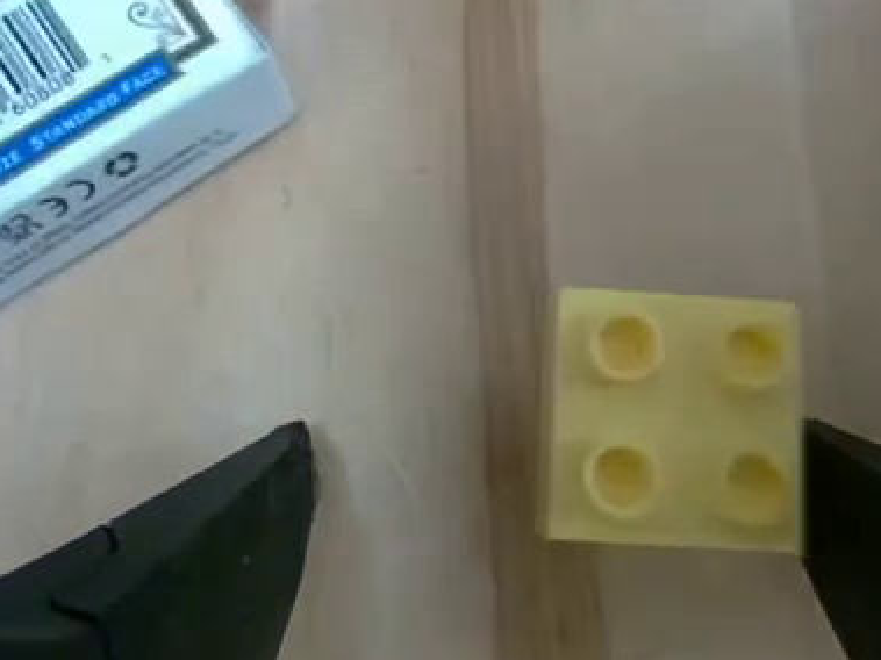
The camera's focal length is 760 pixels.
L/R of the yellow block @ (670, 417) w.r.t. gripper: right
